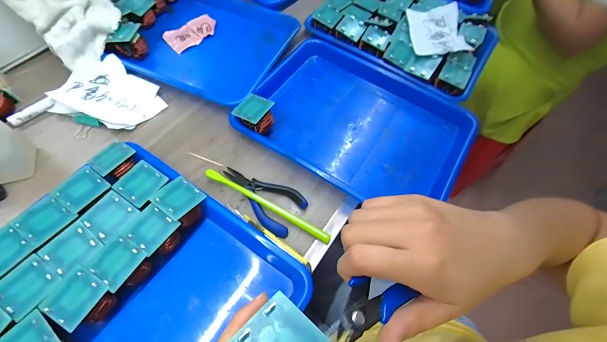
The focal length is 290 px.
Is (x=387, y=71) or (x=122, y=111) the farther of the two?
(x=387, y=71)

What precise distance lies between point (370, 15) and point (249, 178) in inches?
15.97

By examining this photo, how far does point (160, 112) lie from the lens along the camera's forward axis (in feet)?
1.518

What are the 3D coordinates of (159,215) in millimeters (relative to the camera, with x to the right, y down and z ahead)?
(-167, 52, 331)

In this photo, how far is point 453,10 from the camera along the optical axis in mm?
550

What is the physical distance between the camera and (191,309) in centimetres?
32.6

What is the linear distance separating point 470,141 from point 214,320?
0.429 m

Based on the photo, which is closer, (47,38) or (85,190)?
(85,190)

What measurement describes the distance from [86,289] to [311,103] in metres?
0.388

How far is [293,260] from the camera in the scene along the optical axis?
1.097 feet

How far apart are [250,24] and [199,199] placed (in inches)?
15.90

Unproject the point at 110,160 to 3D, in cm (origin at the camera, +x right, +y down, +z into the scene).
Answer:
(-24.1, -1.3, 35.6)

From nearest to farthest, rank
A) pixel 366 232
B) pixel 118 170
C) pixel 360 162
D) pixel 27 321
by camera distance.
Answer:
pixel 366 232
pixel 27 321
pixel 118 170
pixel 360 162

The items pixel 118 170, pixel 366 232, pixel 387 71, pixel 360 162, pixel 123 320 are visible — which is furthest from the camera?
pixel 387 71

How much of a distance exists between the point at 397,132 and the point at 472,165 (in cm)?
98.2

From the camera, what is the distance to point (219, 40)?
55.1 centimetres

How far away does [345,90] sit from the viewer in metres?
0.511

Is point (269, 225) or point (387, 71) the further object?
point (387, 71)

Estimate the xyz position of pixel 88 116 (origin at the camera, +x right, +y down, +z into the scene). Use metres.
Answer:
(-0.325, -0.081, 0.431)

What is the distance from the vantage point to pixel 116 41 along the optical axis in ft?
1.558

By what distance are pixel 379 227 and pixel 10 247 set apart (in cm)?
37.9

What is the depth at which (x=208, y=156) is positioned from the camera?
1.409 ft

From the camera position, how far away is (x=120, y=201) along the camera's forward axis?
0.334 meters
